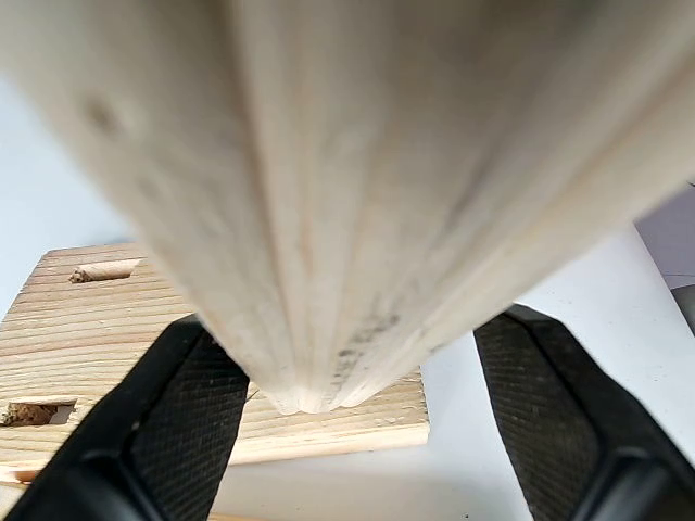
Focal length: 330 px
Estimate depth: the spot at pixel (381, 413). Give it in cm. 14 cm.
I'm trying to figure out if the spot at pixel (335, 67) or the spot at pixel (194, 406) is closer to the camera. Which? The spot at pixel (335, 67).
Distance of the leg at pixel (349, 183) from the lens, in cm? 4 cm.
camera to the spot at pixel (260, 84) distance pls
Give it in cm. 4 cm.
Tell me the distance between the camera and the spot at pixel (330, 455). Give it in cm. 15 cm.
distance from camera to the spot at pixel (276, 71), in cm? 4 cm.
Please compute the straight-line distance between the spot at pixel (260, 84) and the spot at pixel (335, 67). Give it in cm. 1 cm.
